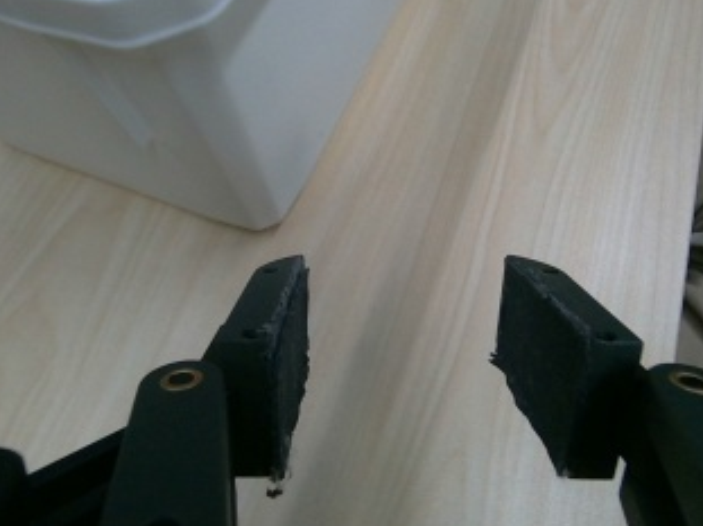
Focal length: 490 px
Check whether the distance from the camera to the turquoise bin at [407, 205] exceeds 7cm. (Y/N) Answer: The camera can't see the turquoise bin from here.
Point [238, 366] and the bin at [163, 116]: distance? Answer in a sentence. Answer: In the real scene, point [238, 366] and the bin at [163, 116] are separated by 9.2cm, point to point.
